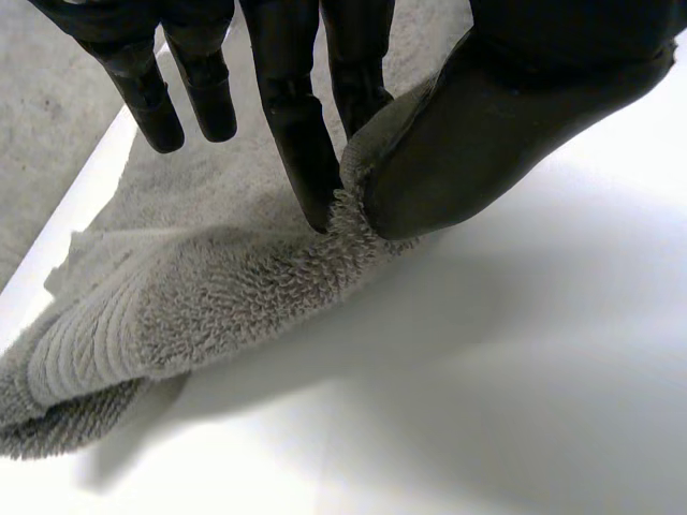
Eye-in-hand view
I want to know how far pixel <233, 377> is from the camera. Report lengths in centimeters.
28.1 cm
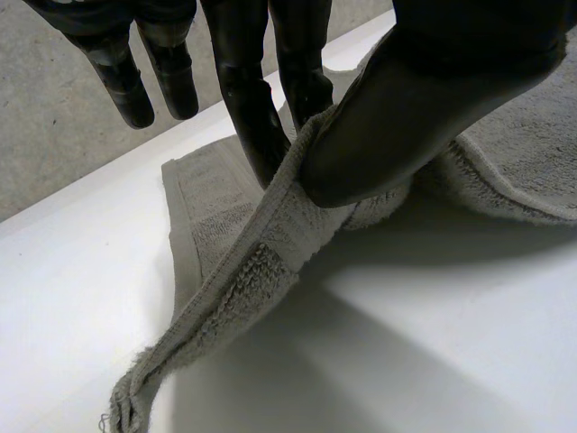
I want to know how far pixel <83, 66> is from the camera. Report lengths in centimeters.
59.4 cm
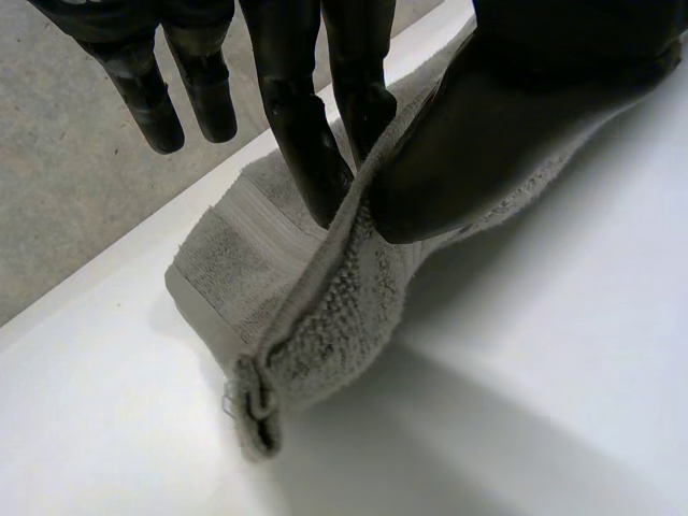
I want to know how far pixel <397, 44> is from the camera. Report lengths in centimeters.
74.7 cm
